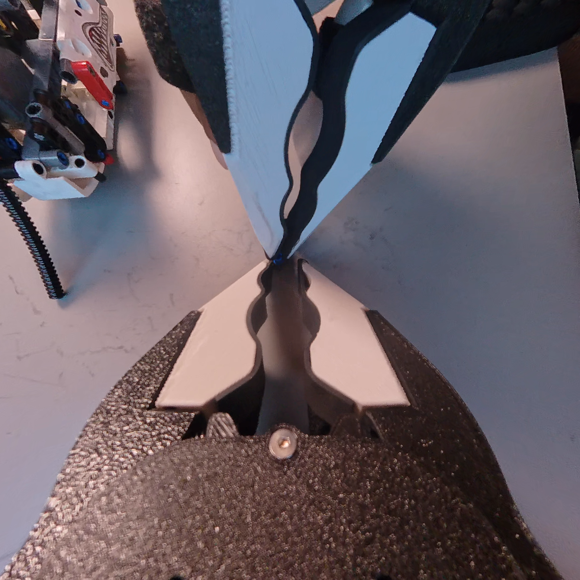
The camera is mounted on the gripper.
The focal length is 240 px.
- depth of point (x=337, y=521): 4.2 centimetres
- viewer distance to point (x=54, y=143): 11.6 centimetres
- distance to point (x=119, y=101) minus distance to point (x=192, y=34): 12.2 centimetres
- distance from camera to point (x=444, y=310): 14.9 centimetres
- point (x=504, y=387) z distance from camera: 13.9 centimetres
